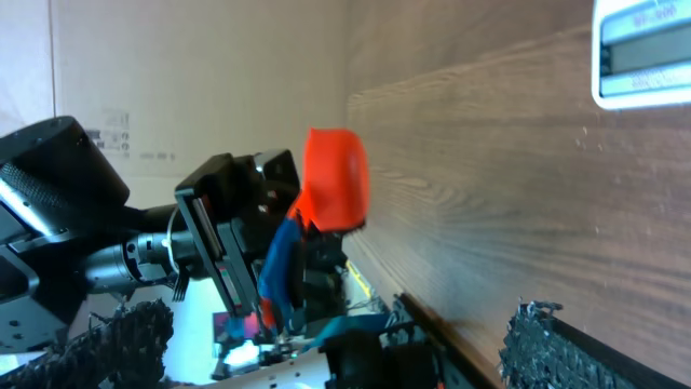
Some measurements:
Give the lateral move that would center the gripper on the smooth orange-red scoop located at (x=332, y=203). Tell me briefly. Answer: Probably 0.7 centimetres left.
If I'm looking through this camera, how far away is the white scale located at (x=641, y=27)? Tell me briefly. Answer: 22.4 centimetres.
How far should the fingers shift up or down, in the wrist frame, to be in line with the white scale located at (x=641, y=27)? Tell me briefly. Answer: 7.5 centimetres up relative to the gripper axis.
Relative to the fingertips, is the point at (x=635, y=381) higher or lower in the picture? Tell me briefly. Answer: The point at (x=635, y=381) is lower in the picture.
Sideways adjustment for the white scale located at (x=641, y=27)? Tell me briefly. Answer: Maybe 19.2 centimetres right.
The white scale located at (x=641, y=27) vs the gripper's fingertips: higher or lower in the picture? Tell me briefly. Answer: In the picture, the white scale located at (x=641, y=27) appears higher than the gripper's fingertips.
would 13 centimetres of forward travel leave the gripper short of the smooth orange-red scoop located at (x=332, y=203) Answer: no
